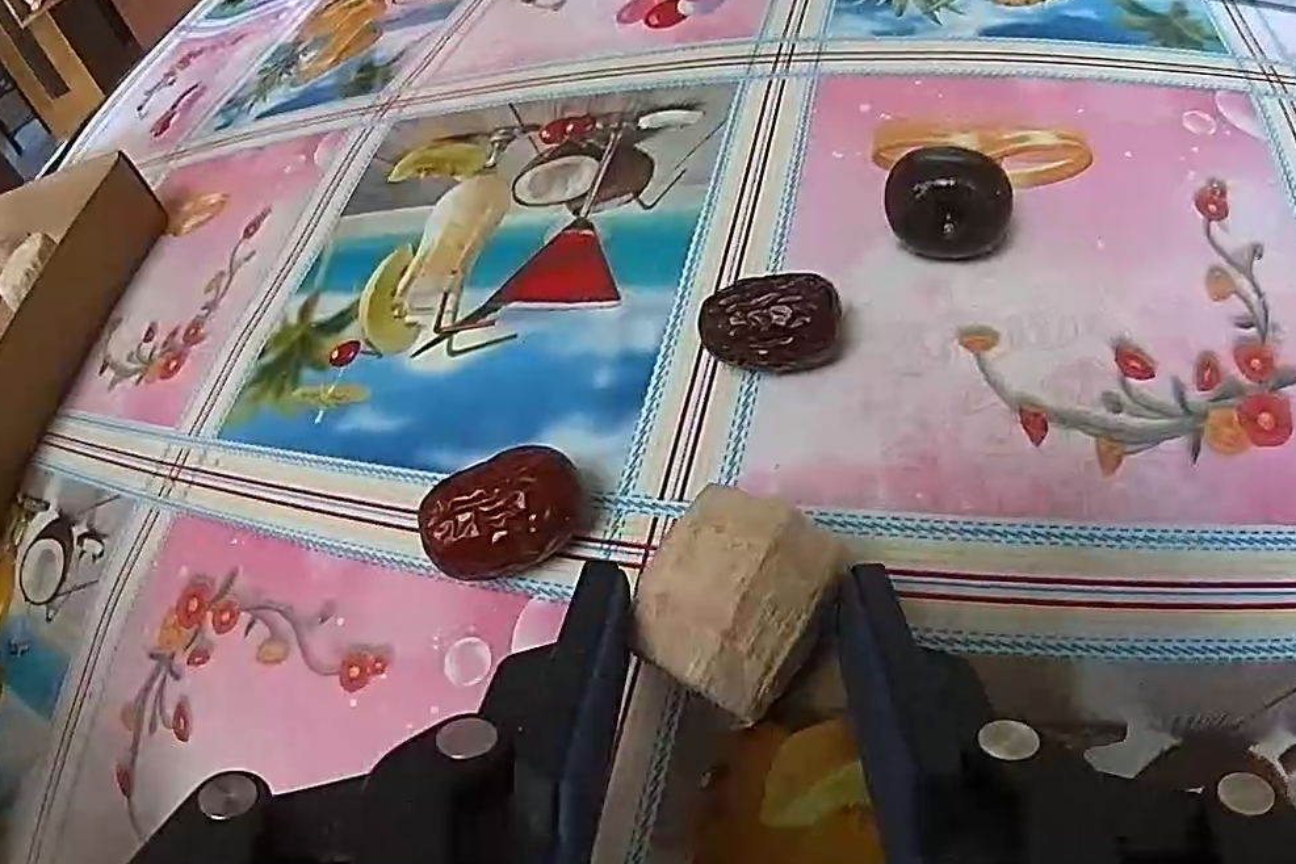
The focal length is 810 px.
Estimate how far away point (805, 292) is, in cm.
15.2
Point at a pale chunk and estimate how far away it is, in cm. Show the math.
Location: (726, 596)
Endpoints: (680, 683), (792, 505)
Size in pixels = √((792 − 680)² + (683 − 505)²) = 210 px
Actual size ≈ 3.1 cm
Distance = focal length × actual size / size in pixels = 810 × 3.1 / 210 = 12.0 cm
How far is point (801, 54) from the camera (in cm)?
22.3
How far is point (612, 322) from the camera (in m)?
0.179
